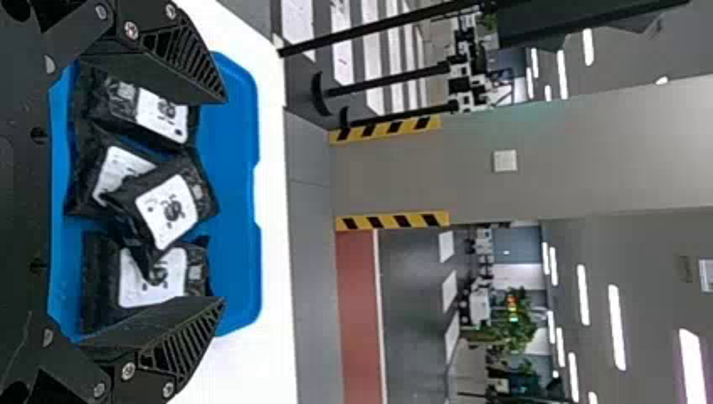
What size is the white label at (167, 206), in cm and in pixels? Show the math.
True size ≈ 5.3 cm
Edge pixels: (158, 188), (181, 235)
Size in pixels = √((181 - 158)² + (235 - 188)²) = 52 px
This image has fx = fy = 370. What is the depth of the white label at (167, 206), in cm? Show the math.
Distance = focal length × true size / size in pixels = 370 × 5.3 / 52 = 37.7 cm
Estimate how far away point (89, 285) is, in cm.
32.7
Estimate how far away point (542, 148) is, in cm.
212.7
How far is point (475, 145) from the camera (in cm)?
227.2
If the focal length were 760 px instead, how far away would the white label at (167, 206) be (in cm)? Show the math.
Distance = focal length × true size / size in pixels = 760 × 5.3 / 52 = 77.5 cm
